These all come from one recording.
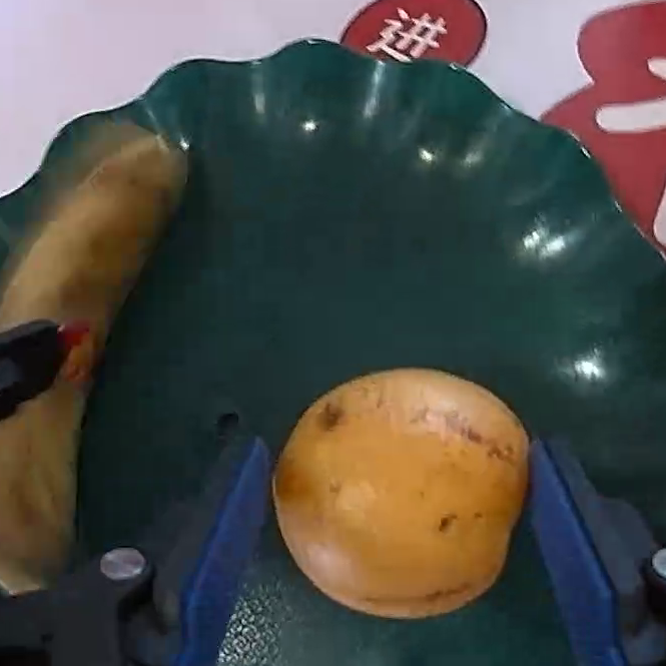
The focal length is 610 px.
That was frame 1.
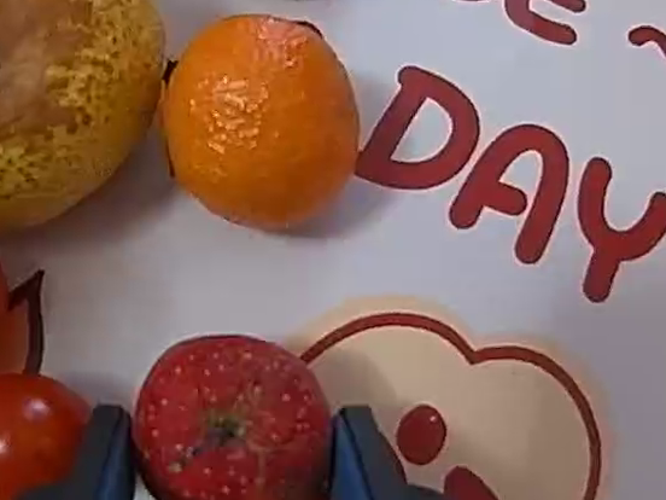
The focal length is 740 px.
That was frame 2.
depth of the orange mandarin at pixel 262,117 about 5.0 in
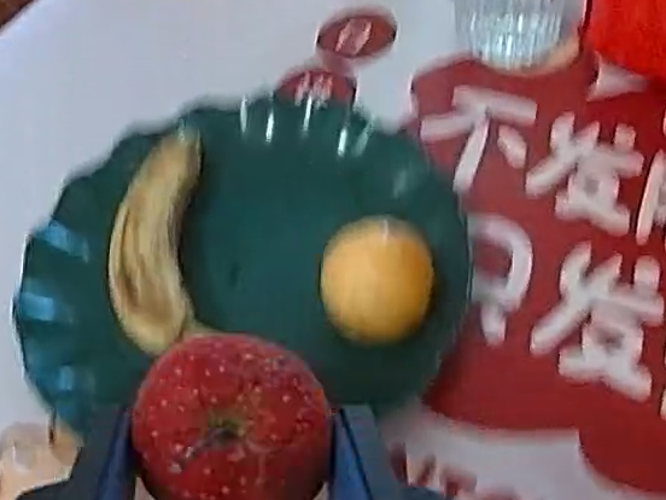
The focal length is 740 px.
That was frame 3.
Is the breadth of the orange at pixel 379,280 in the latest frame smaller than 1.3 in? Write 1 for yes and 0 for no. 0
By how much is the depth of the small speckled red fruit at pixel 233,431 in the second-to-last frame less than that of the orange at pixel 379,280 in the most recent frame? 8.8 in
